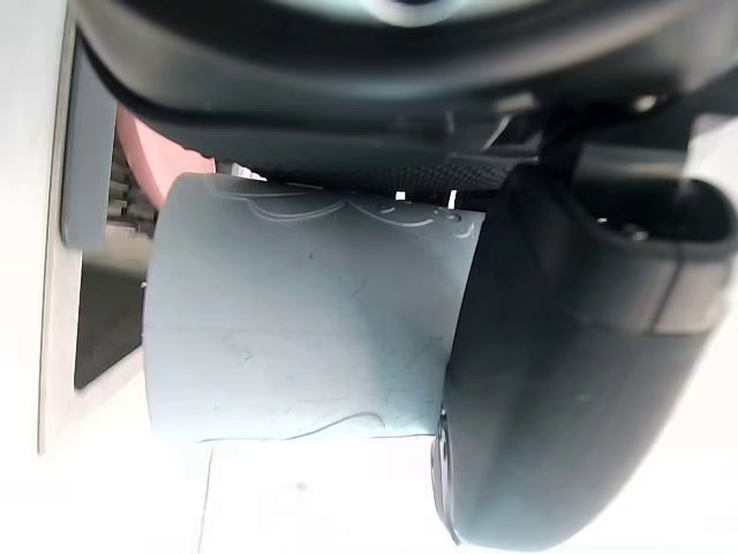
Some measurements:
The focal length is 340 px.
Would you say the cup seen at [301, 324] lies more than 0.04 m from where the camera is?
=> Yes.
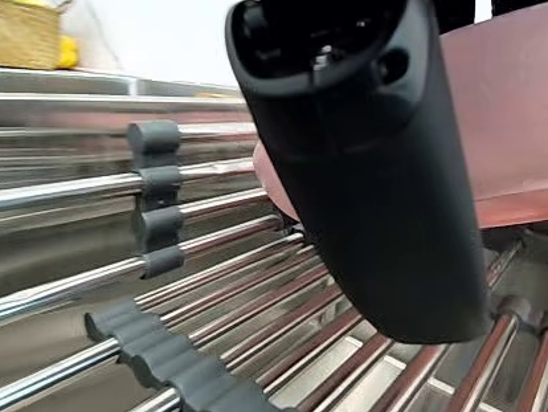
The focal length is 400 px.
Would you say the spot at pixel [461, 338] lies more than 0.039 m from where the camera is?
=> Yes.
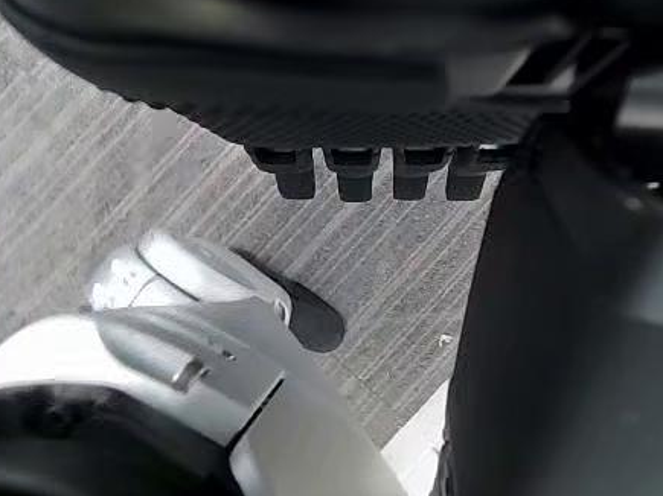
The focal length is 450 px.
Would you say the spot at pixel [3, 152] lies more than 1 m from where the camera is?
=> No.
